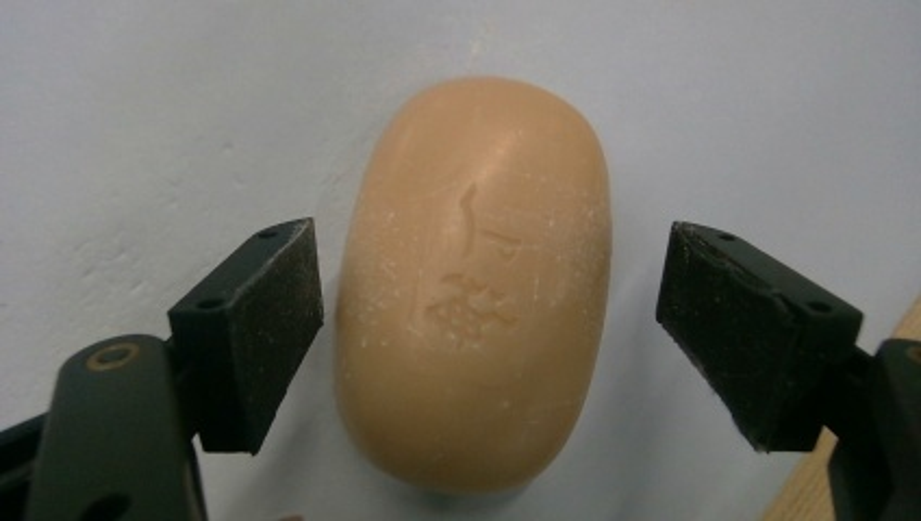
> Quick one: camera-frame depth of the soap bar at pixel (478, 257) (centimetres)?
9.5
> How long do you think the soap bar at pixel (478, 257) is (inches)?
3.7
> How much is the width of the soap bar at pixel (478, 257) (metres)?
0.053
